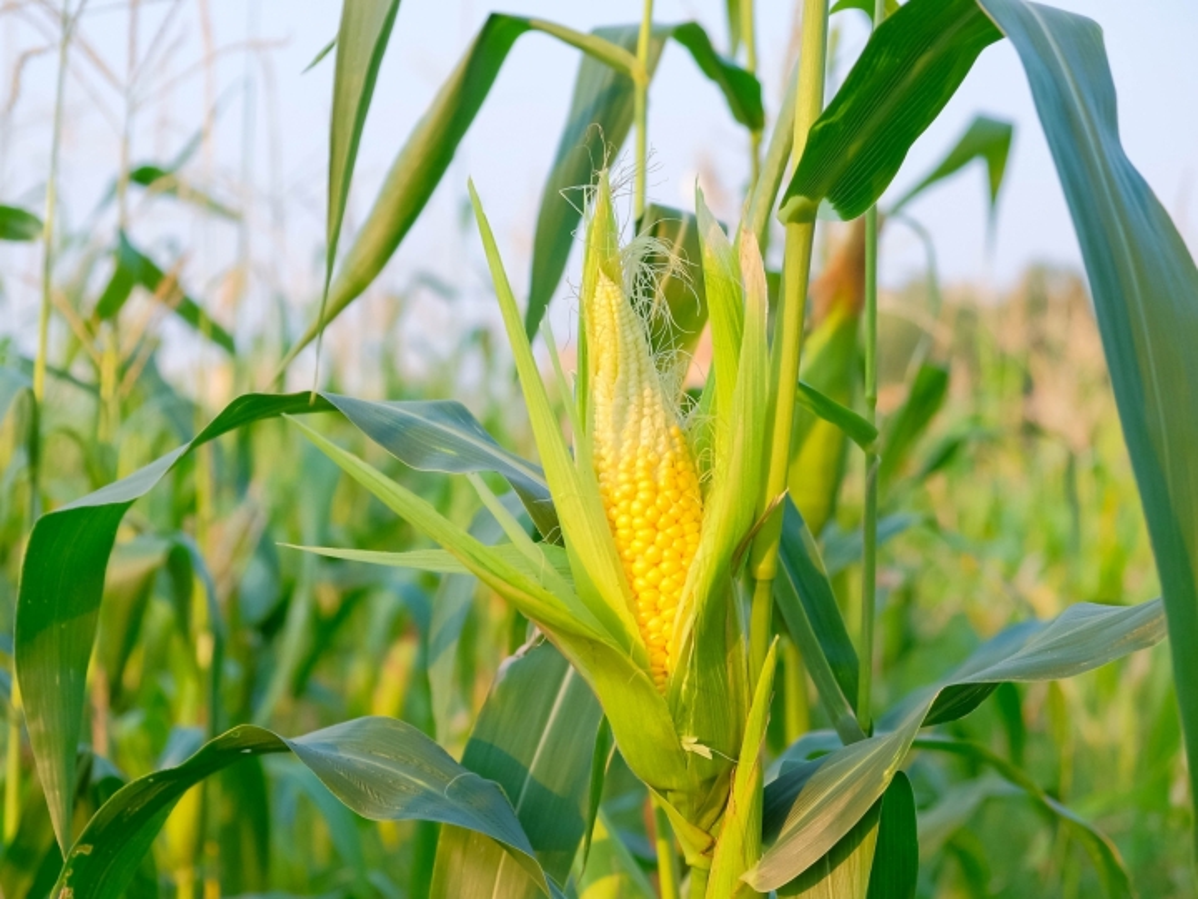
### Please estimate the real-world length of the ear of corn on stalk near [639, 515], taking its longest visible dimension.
Best guess, 0.248 m.

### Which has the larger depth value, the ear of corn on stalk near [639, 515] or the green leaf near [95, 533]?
The green leaf, by depth.

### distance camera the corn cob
The camera is 0.551 m from the corn cob.

